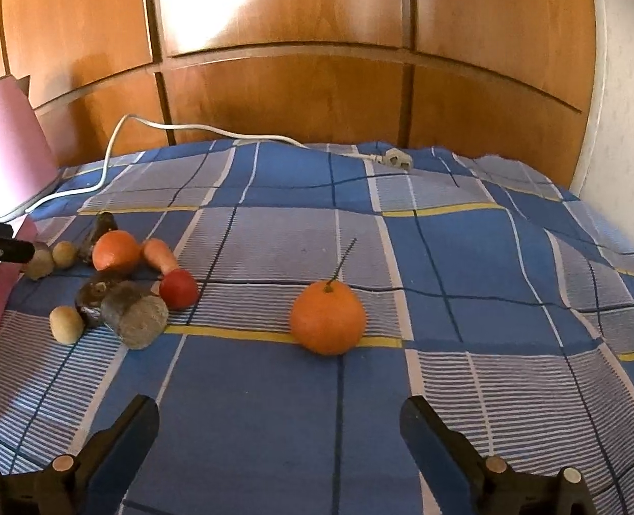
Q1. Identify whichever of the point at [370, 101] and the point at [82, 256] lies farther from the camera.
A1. The point at [370, 101].

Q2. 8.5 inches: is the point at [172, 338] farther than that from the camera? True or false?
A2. False.

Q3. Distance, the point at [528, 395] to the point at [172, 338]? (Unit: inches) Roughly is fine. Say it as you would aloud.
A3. Nine inches.

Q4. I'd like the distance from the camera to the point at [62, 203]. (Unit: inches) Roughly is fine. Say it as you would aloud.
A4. Thirteen inches.

